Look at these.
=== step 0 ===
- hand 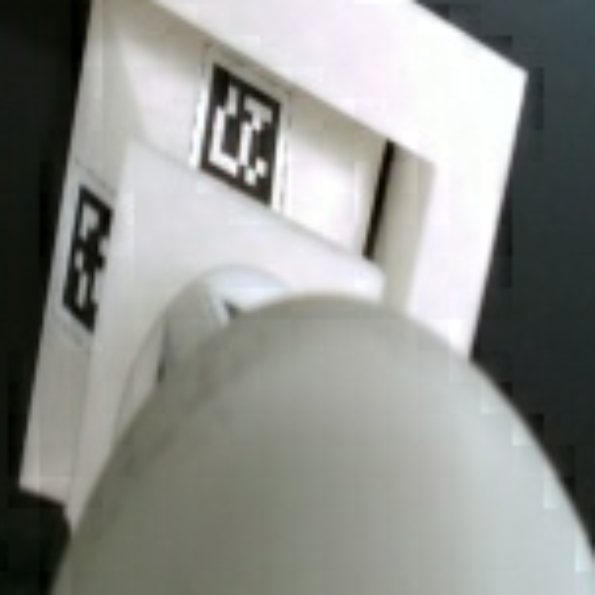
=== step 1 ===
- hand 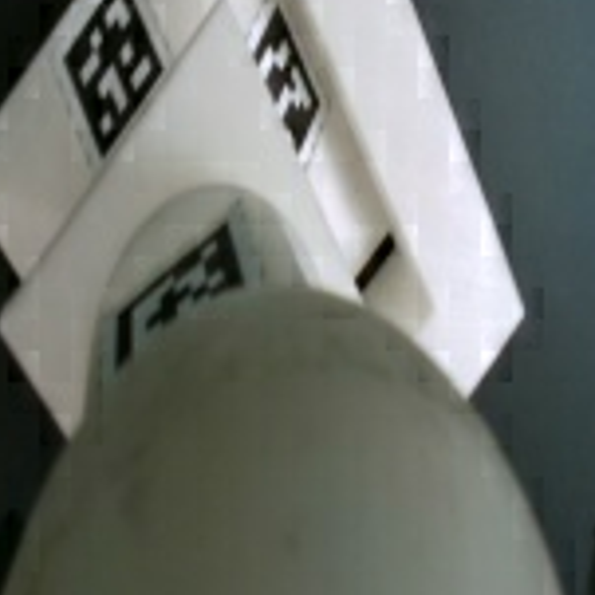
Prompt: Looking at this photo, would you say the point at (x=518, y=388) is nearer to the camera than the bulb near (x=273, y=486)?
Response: Nope.

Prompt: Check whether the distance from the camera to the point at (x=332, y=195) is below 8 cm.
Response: Nope.

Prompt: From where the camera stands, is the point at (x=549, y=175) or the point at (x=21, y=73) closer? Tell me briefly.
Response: Pretty sure it's the point at (x=21, y=73).

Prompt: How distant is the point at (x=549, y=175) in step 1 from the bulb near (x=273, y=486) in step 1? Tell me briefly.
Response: They're about 18.2 cm apart.

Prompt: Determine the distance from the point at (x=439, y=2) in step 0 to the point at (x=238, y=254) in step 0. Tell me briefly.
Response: Around 9.5 cm, point to point.

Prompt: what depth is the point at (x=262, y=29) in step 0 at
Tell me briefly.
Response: Around 15.1 cm.

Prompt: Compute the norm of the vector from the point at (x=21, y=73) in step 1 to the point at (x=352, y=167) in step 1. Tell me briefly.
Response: Roughly 9.3 cm.

